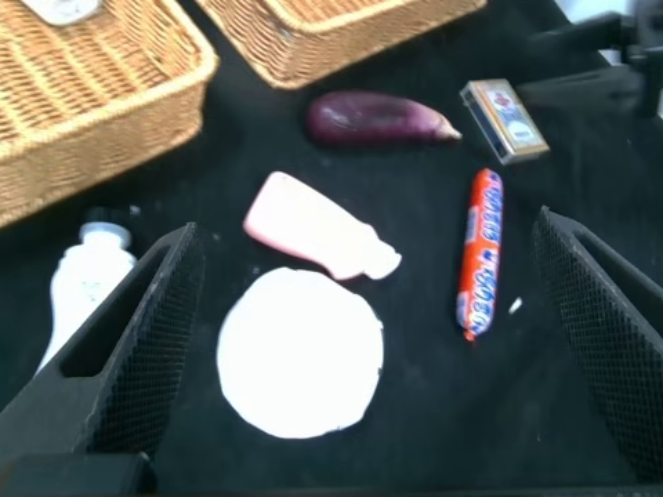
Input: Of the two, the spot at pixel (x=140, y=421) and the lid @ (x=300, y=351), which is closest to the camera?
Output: spot at pixel (x=140, y=421)
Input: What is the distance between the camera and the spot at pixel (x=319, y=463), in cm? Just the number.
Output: 27.5
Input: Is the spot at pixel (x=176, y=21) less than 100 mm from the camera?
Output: no
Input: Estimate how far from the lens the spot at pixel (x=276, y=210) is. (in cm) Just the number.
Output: 30.8
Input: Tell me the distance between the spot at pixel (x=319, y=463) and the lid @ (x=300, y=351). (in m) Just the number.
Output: 0.072
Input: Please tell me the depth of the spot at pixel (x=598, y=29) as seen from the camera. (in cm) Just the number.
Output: 37.6
